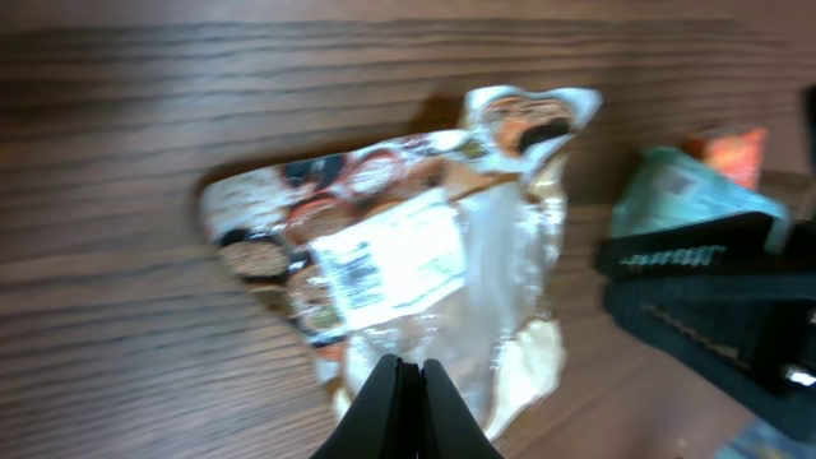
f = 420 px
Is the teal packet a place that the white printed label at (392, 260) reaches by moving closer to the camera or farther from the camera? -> farther
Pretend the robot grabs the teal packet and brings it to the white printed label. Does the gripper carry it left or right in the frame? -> left
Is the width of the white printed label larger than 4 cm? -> yes
